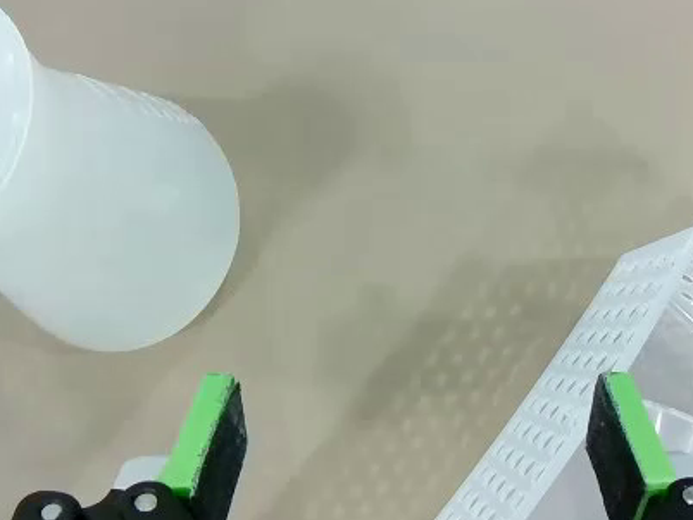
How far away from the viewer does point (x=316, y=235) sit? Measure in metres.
About 0.262 meters.
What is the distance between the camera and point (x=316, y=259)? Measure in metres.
About 0.262 meters.
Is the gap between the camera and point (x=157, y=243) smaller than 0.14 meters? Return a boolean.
False
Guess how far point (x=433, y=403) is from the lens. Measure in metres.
About 0.263 meters.
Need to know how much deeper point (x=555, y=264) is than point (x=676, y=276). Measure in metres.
About 0.069 meters.
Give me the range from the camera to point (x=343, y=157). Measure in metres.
About 0.265 meters.
